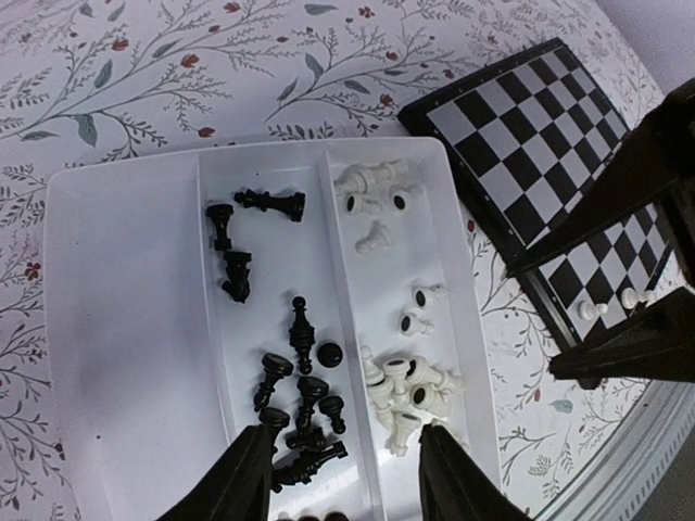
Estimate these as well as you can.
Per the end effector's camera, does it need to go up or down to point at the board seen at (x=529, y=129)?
up
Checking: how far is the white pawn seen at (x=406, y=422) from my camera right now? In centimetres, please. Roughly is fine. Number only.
23
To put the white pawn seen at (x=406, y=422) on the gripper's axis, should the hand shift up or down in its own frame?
down
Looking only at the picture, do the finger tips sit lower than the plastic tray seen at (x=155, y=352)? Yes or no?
Yes
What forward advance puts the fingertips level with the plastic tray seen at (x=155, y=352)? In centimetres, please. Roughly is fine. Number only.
10
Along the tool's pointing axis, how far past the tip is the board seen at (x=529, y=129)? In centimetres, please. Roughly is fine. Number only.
25
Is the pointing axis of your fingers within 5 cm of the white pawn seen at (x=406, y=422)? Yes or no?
No
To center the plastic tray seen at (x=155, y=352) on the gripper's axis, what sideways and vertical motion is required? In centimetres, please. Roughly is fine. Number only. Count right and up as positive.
-12, -6
